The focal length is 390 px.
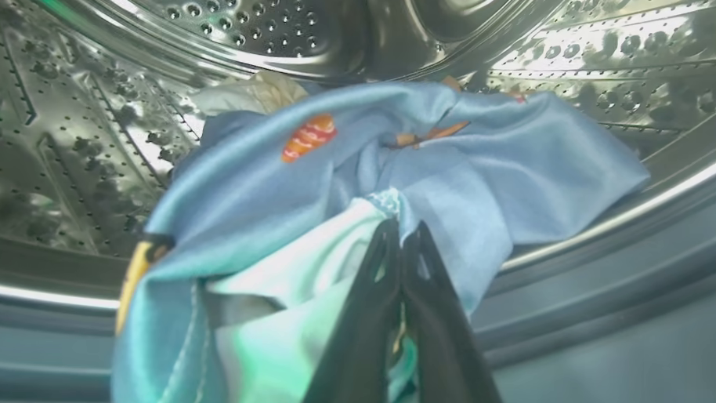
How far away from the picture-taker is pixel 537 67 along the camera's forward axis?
11.61 inches

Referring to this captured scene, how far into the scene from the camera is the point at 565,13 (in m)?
0.28

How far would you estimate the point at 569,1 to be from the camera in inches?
10.93

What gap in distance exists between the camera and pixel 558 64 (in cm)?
27.9

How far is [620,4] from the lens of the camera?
0.24 meters

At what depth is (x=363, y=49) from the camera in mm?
352

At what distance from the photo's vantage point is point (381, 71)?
1.184ft
